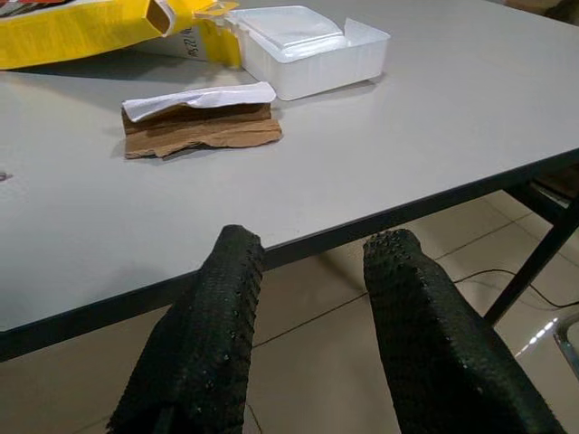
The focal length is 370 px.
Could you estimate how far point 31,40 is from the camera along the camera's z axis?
0.264 metres

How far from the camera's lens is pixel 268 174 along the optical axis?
0.211 m

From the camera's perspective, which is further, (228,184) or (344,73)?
(344,73)

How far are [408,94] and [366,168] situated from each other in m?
0.122

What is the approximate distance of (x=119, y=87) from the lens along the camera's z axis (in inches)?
11.01

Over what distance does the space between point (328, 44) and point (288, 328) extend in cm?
71.3

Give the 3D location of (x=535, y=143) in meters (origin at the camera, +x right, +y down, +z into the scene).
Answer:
(0.176, -0.049, 0.261)

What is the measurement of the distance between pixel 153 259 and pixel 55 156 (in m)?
0.104

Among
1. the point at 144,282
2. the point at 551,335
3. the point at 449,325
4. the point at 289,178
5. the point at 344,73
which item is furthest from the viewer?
the point at 551,335

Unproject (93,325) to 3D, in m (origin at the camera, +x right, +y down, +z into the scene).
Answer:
(-0.079, 0.046, 0.148)

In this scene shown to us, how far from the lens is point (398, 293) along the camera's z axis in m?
0.080

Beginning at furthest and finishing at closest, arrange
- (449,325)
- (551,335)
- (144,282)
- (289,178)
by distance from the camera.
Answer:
(551,335) > (289,178) > (144,282) > (449,325)

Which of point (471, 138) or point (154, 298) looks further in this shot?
point (471, 138)

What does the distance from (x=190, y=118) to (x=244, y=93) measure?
3.9 centimetres

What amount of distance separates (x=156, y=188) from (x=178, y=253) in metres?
0.049

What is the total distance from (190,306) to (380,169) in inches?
7.07

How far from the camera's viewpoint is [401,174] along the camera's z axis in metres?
0.221

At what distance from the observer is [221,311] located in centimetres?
6.5

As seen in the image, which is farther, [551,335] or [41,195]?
[551,335]

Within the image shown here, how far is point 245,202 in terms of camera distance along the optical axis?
7.54 inches

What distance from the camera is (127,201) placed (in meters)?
0.186

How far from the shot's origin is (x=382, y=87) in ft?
1.032

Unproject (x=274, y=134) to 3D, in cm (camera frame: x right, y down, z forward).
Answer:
(-0.9, -5.0, 23.7)
